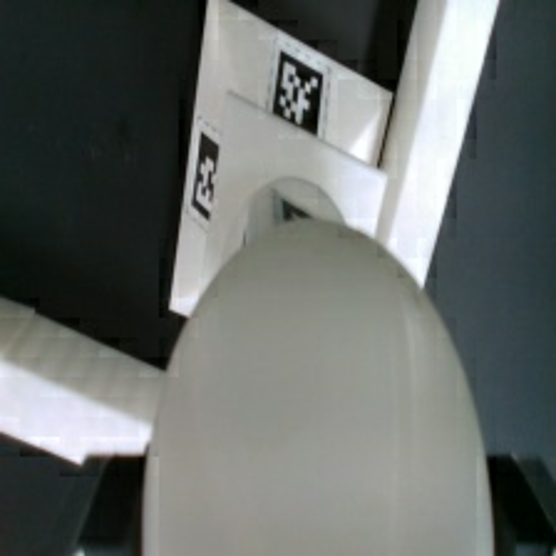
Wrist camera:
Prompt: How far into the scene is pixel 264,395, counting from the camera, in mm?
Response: 62

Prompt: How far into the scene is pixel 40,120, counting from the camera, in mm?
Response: 180

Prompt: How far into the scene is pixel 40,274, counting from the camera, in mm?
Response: 193

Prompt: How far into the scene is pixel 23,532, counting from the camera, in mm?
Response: 220

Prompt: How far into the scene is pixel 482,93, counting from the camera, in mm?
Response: 191

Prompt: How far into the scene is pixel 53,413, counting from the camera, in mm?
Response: 175

